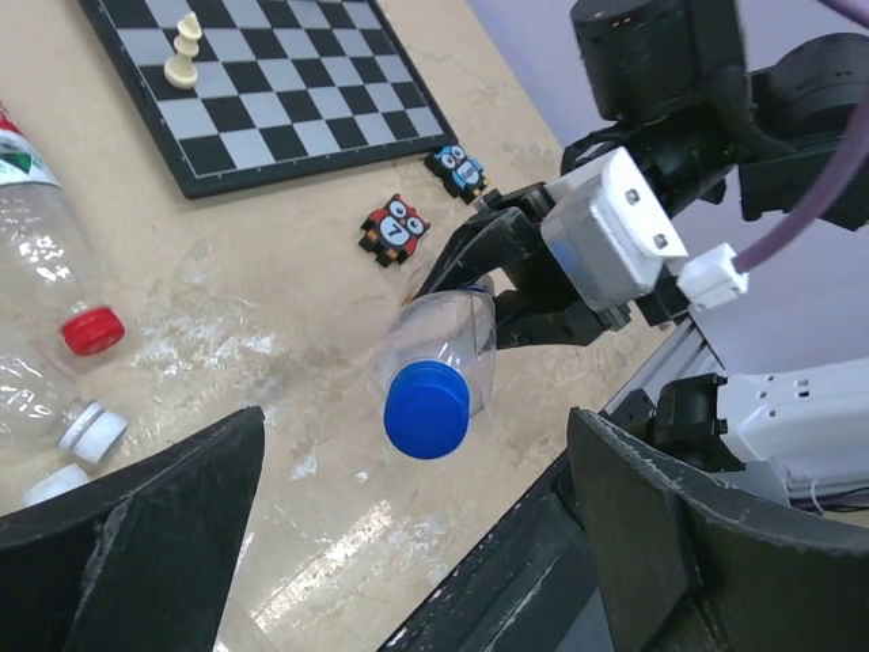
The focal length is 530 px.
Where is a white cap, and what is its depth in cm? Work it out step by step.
Location: (98, 428)
Edge pixels: (76, 420), (109, 447)
Size in the image = √((109 − 76)² + (447 − 420)²) = 43 px
Physical size ≈ 2.3 cm
Depth = focal length × physical size / size in the image = 530 × 2.3 / 43 = 28.3 cm
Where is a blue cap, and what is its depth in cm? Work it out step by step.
Location: (427, 413)
Edge pixels: (427, 361), (427, 458)
Size in the image = 458 − 361 = 97 px
Physical size ≈ 3.4 cm
Depth = focal length × physical size / size in the image = 530 × 3.4 / 97 = 18.6 cm
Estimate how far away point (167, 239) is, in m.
0.408
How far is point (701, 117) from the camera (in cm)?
26.0
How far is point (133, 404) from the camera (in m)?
0.357
